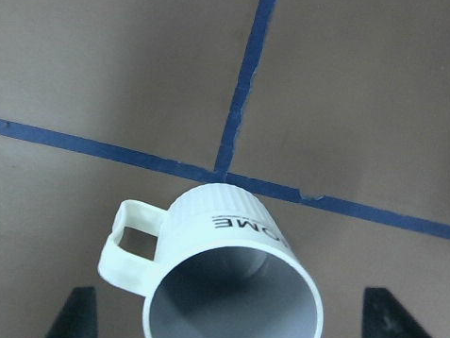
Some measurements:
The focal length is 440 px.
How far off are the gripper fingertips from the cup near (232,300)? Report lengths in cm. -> 13
